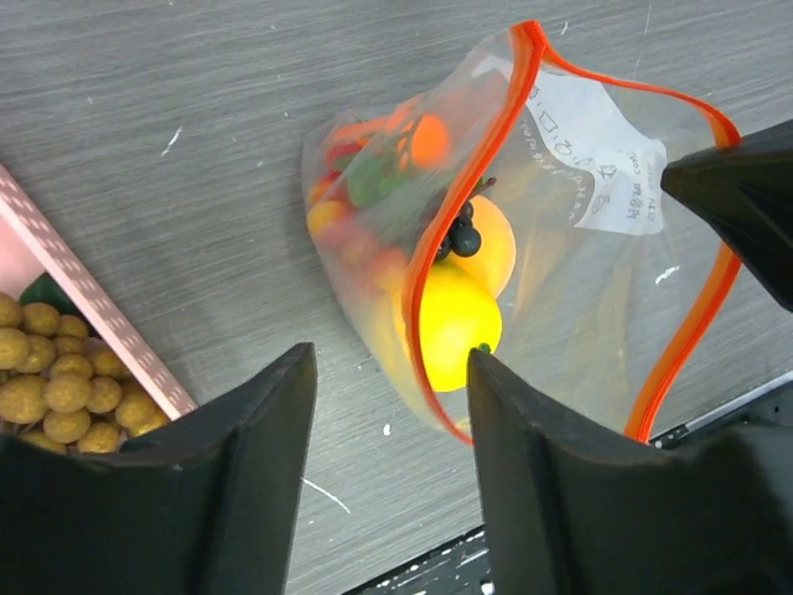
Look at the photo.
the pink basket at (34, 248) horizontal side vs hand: left
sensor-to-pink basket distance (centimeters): 25
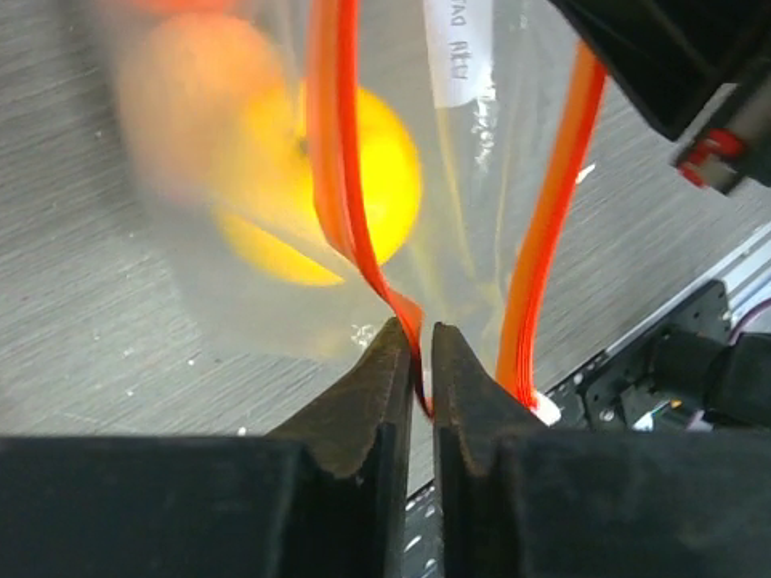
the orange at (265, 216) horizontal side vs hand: left
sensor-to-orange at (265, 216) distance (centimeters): 33
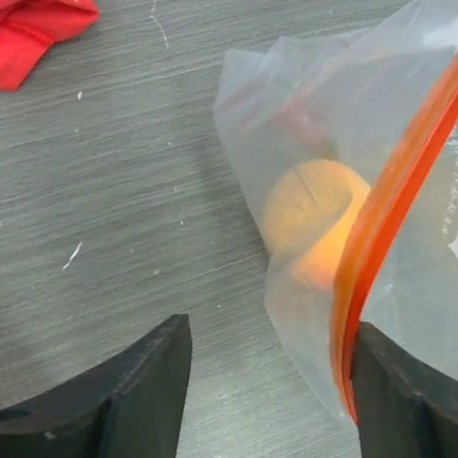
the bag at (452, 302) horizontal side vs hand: right
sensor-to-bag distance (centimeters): 40
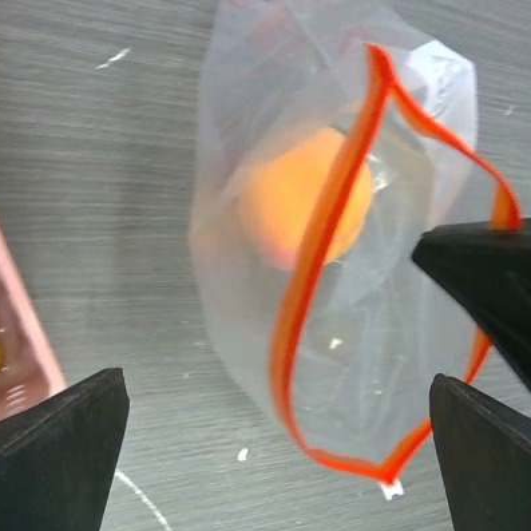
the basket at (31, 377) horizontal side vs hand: left
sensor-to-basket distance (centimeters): 27
